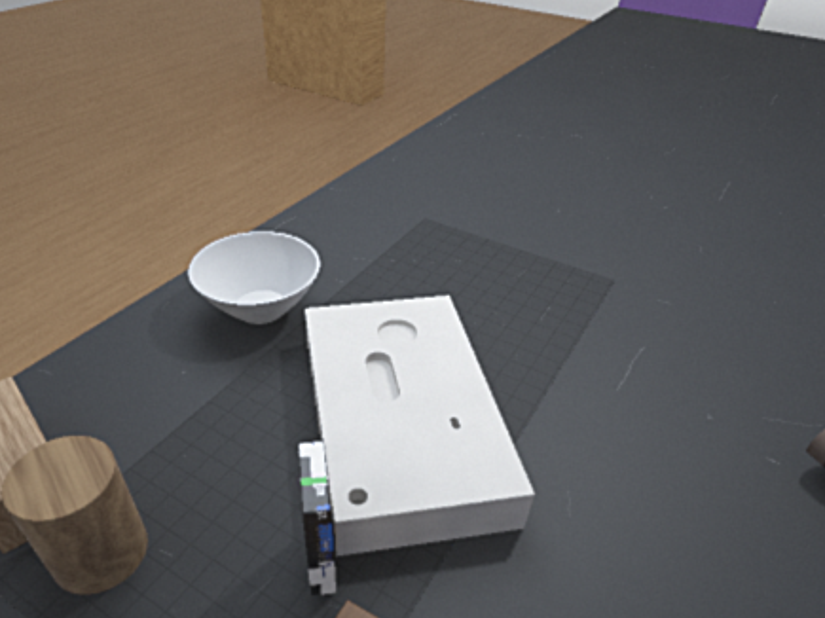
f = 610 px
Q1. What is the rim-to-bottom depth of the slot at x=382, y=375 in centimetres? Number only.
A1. 0.8

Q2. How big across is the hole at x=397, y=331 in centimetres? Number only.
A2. 3.0

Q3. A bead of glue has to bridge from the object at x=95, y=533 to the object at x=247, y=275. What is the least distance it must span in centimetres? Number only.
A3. 15.8

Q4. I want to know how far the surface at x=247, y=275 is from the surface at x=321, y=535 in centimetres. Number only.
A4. 29.7

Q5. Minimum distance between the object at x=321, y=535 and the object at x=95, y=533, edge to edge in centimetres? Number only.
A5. 9.3

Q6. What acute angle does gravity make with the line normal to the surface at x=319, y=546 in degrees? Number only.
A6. 90

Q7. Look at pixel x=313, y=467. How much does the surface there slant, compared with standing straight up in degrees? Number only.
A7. 90

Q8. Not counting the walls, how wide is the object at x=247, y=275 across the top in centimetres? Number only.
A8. 10.0

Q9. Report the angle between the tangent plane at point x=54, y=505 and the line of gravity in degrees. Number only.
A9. 90

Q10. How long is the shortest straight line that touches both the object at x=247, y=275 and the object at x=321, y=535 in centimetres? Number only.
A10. 16.9

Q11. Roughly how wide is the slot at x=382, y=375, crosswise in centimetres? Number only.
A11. 1.9

